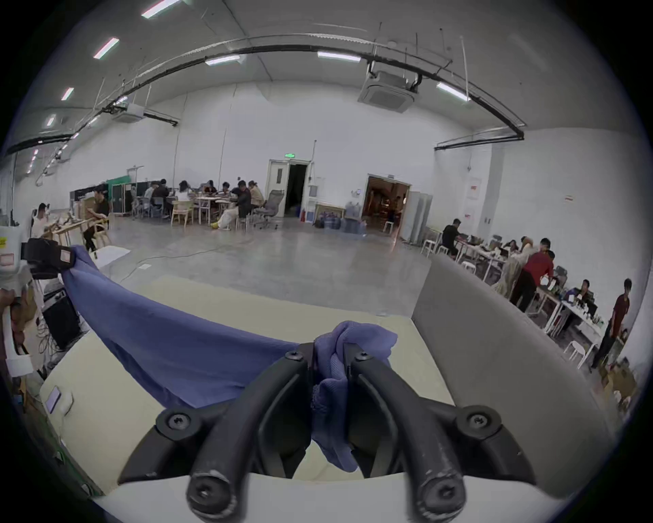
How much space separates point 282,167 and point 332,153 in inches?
71.97

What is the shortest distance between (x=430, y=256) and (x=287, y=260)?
4.253 m

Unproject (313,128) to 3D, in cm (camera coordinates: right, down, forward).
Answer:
(-43.8, -460.0, 565.9)

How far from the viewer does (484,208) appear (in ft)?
17.044

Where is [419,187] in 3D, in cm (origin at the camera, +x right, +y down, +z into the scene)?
(343.6, -274.3, 624.5)

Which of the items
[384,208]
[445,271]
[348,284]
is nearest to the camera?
[445,271]

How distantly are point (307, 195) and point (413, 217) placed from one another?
3.727m

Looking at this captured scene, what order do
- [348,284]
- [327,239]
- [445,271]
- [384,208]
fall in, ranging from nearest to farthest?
1. [445,271]
2. [348,284]
3. [327,239]
4. [384,208]

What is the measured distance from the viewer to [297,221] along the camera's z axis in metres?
6.610

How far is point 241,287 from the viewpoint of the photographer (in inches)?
88.68

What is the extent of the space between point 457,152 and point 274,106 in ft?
23.301

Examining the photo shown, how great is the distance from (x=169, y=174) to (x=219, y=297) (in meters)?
8.730

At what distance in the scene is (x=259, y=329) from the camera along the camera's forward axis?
0.956m

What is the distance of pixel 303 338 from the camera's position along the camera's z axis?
96.0 centimetres

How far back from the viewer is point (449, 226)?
439.0cm

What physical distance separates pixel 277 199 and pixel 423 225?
187.68 inches

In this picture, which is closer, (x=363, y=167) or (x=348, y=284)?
(x=348, y=284)

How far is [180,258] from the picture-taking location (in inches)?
101.80

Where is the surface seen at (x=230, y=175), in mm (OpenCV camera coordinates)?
(-3567, -3201, 6162)

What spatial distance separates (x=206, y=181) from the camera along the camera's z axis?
6.195 metres

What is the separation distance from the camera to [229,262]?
281.3 centimetres

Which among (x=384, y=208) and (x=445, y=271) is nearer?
(x=445, y=271)

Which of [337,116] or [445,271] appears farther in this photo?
[337,116]
